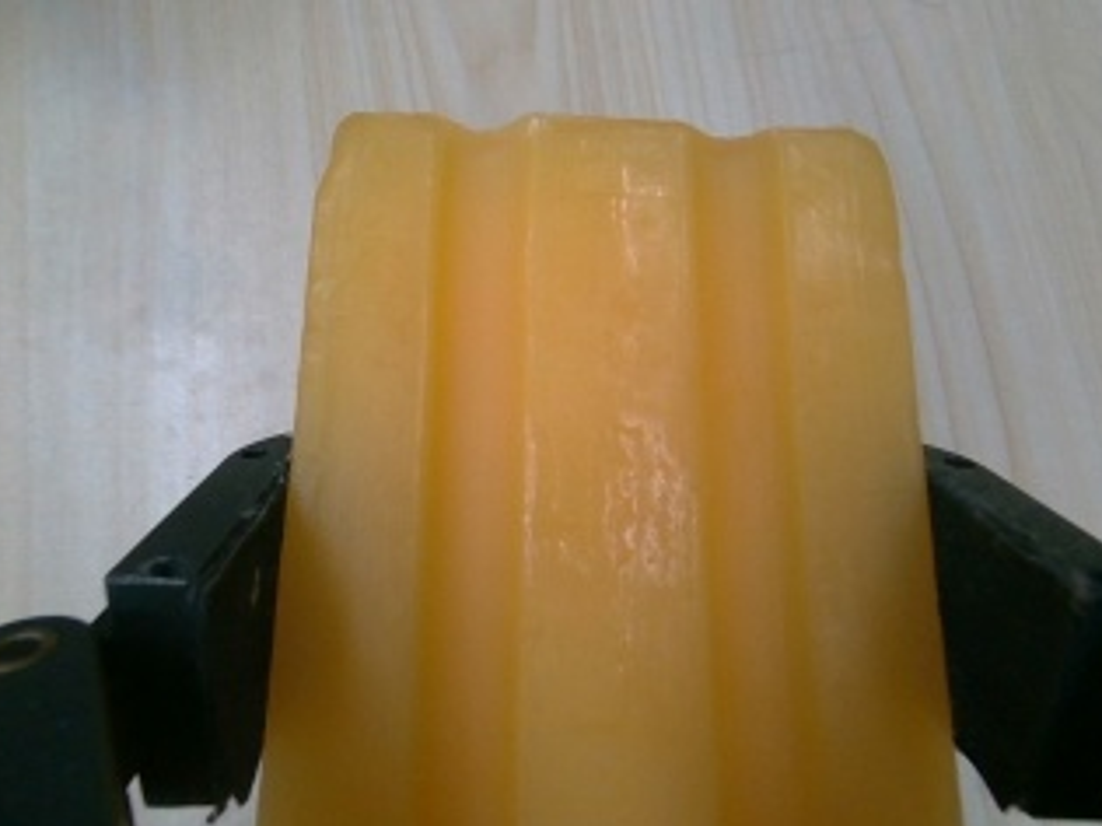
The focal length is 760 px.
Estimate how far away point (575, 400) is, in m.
0.080
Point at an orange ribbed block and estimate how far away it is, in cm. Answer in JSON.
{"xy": [606, 628], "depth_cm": 7.6}
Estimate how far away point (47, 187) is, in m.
0.218
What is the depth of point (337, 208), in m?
0.087
